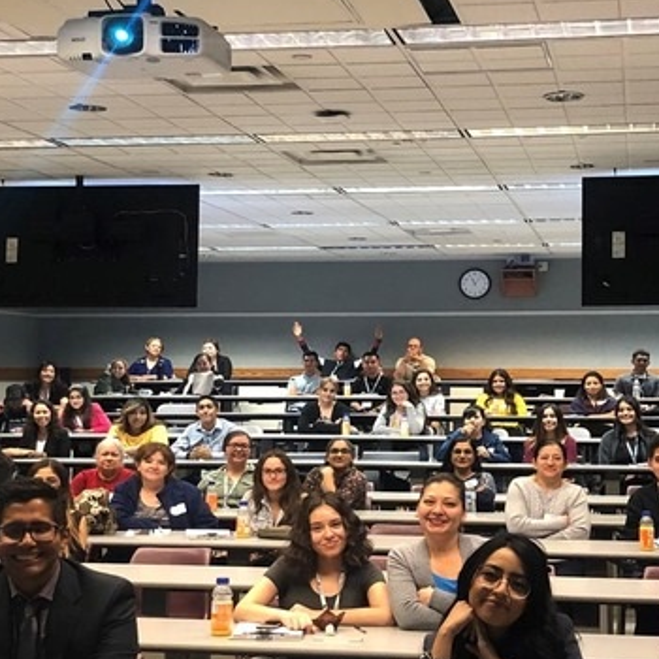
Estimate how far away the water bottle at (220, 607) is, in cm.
446.5
